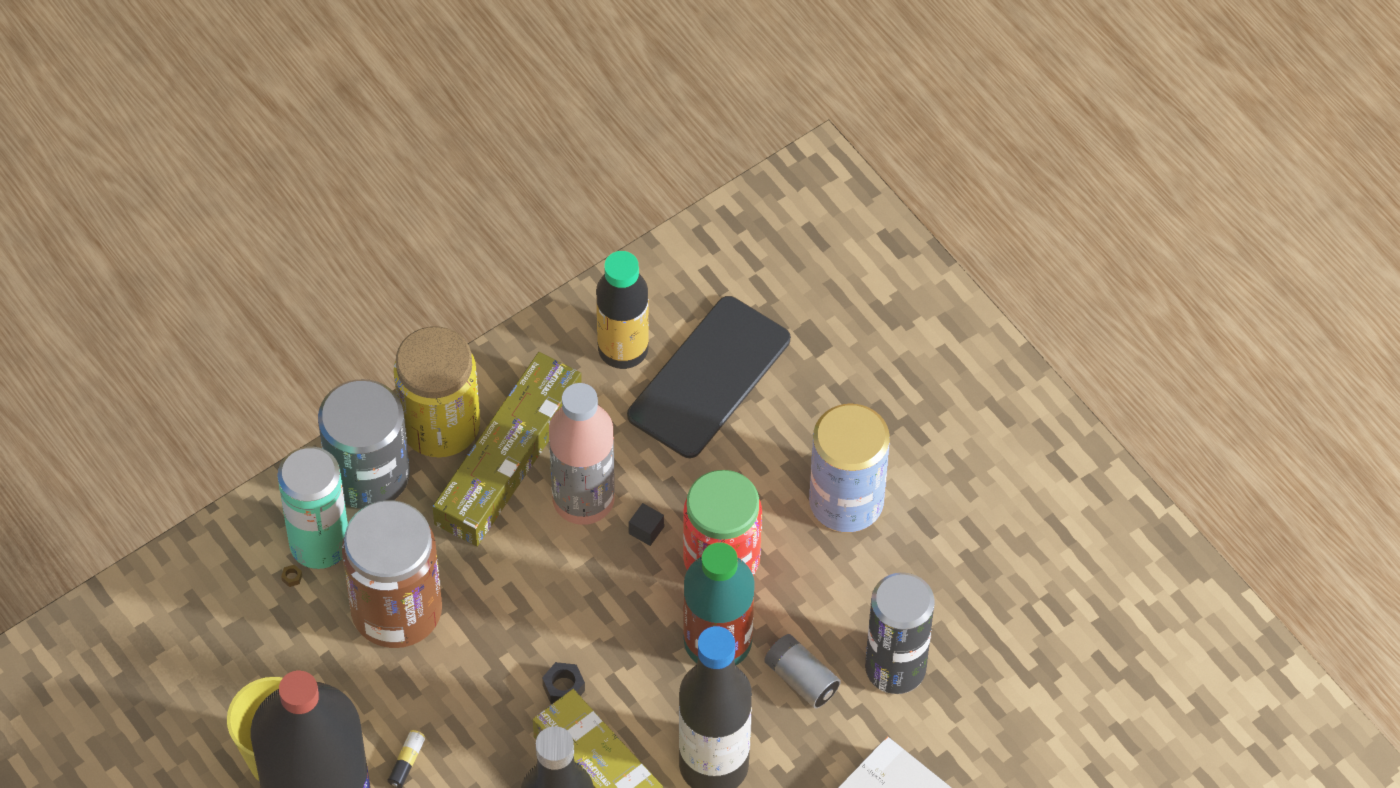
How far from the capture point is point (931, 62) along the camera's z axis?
501.9 cm

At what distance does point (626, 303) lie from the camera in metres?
3.65

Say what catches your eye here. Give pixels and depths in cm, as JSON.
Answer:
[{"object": "can", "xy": [899, 633], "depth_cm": 348.0}, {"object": "box", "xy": [504, 451], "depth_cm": 366.2}]

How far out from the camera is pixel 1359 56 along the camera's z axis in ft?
16.49

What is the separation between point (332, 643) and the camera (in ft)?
11.84

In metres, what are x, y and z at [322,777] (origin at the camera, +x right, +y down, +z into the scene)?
(-0.299, 0.303, 3.289)

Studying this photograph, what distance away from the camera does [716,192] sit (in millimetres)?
3840

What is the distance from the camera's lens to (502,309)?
15.887ft

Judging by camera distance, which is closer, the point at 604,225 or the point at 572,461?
the point at 572,461

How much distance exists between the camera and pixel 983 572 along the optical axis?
3.65 m

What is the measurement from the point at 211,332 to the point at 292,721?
1.62 metres

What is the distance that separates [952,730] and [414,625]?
18.54 inches

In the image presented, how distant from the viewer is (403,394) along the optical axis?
3.62 m

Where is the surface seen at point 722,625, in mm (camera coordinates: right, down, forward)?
(19, 196, 3522)

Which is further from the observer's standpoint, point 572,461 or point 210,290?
point 210,290

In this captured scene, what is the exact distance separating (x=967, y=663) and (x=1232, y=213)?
144.2cm

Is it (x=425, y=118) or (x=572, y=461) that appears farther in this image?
(x=425, y=118)

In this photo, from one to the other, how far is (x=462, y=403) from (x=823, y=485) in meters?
0.32
